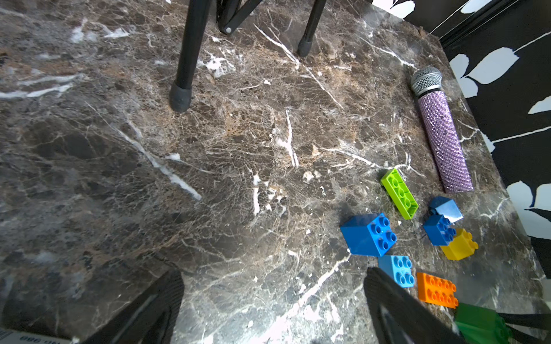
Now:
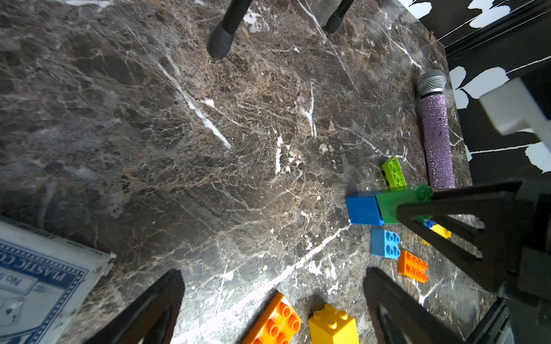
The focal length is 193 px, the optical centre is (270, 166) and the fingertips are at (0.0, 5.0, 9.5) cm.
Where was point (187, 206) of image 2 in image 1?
[156, 271]
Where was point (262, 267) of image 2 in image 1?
[247, 324]
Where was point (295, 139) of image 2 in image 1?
[274, 173]
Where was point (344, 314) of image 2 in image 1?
out of view
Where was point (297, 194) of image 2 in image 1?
[282, 233]
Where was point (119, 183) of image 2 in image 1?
[81, 261]
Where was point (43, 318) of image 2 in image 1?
out of view
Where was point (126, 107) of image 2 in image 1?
[88, 181]
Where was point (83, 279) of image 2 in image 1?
out of view
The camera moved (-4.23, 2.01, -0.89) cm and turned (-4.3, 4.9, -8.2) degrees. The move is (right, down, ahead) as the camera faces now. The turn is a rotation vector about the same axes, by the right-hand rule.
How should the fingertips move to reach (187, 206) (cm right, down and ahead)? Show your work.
Match in image 1: (156, 271)
Lens distortion: small
Corrected for the turn = (156, 271) rotated by (4.3, -4.9, 8.2) degrees = (124, 240)
Disparity in x = 124 − 187 = -63 px
Pixels from centre = 124 − 270 = -146 px
Depth = (focal length × move right − pixels from centre × move ahead) / disparity = (193 × (-4.23) − (-146) × (-0.89)) / (-63) = (-816.39 − 129.94) / (-63) = -946.33 / (-63) = 15.0 cm
Right of the camera ≈ -6.4 cm
Down from the camera ≈ 2.9 cm
From the fingertips = (right, down, depth) − fingertips = (-6.4, 2.9, 15.0) − (0.0, 5.0, 9.5) = (-6.4, -2.1, 5.5) cm
Between the fingers? no
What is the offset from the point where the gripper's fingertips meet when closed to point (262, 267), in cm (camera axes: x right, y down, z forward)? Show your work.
Match in image 1: (247, 324)
Lens distortion: small
Corrected for the turn = (247, 324) rotated by (4.3, -4.9, 8.2) degrees = (211, 298)
Disparity in x = 211 − 262 = -51 px
Pixels from centre = 211 − 270 = -59 px
Depth = (focal length × move right − pixels from centre × move ahead) / disparity = (193 × (-4.23) − (-59) × (-0.89)) / (-51) = (-816.39 − 52.51) / (-51) = -868.9 / (-51) = 17.0 cm
Right of the camera ≈ -0.7 cm
Down from the camera ≈ 8.3 cm
From the fingertips = (right, down, depth) − fingertips = (-0.7, 8.3, 17.0) − (0.0, 5.0, 9.5) = (-0.7, 3.3, 7.5) cm
Between the fingers? no
